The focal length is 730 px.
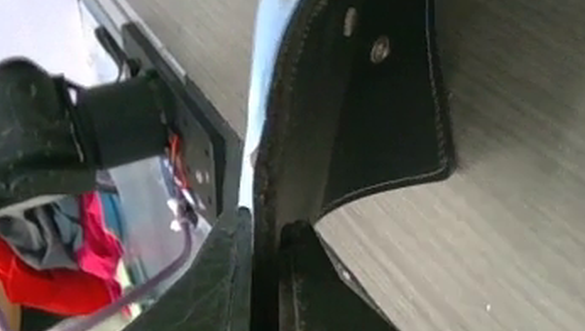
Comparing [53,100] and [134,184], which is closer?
[53,100]

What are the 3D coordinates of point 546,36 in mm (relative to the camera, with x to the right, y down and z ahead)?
(69, -35, 197)

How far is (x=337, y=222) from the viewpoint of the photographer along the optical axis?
13.86 inches

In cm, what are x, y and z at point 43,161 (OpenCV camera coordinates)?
(-16.3, -0.3, 47.6)

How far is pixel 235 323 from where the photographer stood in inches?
3.48

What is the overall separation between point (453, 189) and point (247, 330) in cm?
18.0

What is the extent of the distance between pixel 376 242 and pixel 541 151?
0.401 ft

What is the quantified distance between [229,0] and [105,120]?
0.158 meters

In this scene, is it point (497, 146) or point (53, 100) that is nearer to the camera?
point (497, 146)

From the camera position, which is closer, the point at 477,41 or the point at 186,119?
the point at 477,41

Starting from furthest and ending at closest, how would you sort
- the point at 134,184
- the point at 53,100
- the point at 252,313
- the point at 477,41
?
the point at 134,184 → the point at 53,100 → the point at 477,41 → the point at 252,313

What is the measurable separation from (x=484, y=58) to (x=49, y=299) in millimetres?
874

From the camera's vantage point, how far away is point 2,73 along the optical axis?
0.486 m

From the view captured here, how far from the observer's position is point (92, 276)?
38.95 inches

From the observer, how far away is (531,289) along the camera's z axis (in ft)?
0.765

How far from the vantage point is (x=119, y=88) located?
1.727 feet

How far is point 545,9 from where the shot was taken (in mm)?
195

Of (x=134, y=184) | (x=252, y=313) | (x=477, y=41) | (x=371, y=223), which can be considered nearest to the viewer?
(x=252, y=313)

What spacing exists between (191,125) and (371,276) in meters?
0.207

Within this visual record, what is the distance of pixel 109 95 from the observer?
1.709 ft

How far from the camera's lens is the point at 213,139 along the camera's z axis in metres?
0.471

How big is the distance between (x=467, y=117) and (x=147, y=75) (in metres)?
0.348

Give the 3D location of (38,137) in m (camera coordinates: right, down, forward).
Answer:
(-0.165, -0.018, 0.471)
